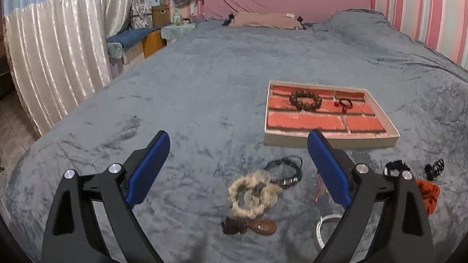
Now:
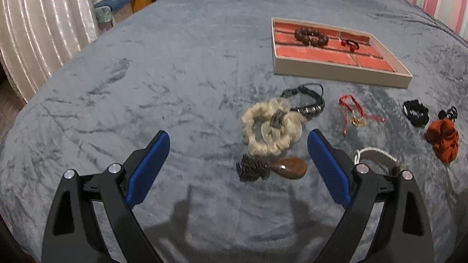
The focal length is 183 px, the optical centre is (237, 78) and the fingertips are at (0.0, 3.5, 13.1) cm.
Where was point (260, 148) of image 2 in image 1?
[240, 212]
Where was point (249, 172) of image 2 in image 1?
[230, 229]
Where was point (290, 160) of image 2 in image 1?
[264, 222]
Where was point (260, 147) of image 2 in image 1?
[241, 211]
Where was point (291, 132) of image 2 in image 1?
[265, 202]
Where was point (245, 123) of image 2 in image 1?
[230, 193]
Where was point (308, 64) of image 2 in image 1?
[294, 137]
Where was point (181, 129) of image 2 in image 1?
[182, 190]
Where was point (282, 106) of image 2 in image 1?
[264, 178]
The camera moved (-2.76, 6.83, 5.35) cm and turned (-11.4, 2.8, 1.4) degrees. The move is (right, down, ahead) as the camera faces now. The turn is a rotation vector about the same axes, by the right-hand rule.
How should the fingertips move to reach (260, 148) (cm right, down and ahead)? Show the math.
Match in image 1: (240, 212)
Lens distortion: noticeable, but triangulation still works here
Without the rotation = (240, 212) rotated by (11.4, -2.8, -1.4) degrees = (234, 163)
Disparity in x = 234 - 260 = -26 px
Pixels from centre = 234 - 237 = -3 px
Depth = (focal length × move right - pixels from centre × move ahead) / disparity = (183 × (-2.76) - (-3) × 5.35) / (-26) = (-505.08 - (-16.05)) / (-26) = -489.03 / (-26) = 18.8 cm
Right of the camera ≈ 2.4 cm
Down from the camera ≈ 7.6 cm
Offset = (right, down, depth) - fingertips = (2.4, 7.6, 18.8) - (0.0, 3.5, 13.1) = (2.4, 4.1, 5.7) cm
Is that point where the fingertips would close? no
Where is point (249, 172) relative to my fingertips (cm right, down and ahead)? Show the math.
Match in image 1: (230, 229)
Lens distortion: too large to triangulate
Depth ≈ 16.8 cm
Right of the camera ≈ 1.2 cm
Down from the camera ≈ 9.5 cm
Offset = (right, down, depth) - fingertips = (1.2, 9.5, 16.8) - (0.0, 3.5, 13.1) = (1.2, 6.0, 3.7) cm
Is that point where the fingertips would close? no
